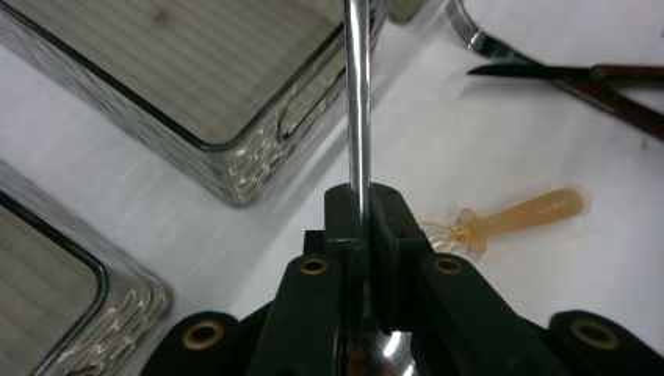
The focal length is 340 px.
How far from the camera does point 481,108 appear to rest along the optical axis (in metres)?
0.24

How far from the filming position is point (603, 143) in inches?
9.47

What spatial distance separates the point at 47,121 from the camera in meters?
0.19

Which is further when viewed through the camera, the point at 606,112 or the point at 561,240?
the point at 606,112

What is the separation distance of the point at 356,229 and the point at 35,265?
0.18m

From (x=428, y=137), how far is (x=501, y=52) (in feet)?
0.33

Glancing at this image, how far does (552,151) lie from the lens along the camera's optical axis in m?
0.23

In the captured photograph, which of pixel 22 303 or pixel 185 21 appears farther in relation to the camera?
pixel 185 21

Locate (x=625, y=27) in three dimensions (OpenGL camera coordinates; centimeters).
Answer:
(25.2, 13.7, -28.8)

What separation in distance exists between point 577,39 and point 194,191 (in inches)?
12.42

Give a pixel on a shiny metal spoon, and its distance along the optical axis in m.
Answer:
(357, 94), 0.096 m

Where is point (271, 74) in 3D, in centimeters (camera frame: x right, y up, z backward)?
(-3.8, 7.4, -22.2)

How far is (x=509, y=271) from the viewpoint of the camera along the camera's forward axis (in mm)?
198

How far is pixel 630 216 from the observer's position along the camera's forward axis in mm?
222

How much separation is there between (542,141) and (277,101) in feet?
0.65

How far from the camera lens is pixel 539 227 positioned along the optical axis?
21.0cm

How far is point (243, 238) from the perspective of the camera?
0.608 feet

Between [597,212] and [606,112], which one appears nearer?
[597,212]
